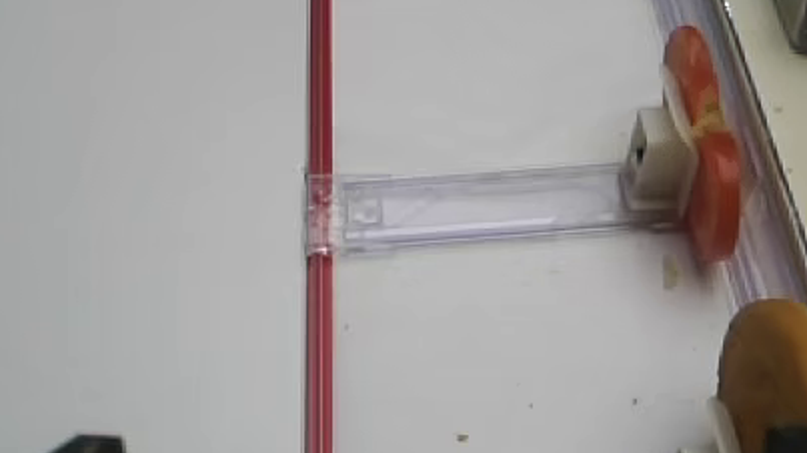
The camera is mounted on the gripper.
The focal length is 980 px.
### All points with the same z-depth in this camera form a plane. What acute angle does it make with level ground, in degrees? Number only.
36

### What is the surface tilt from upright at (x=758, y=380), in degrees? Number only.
8

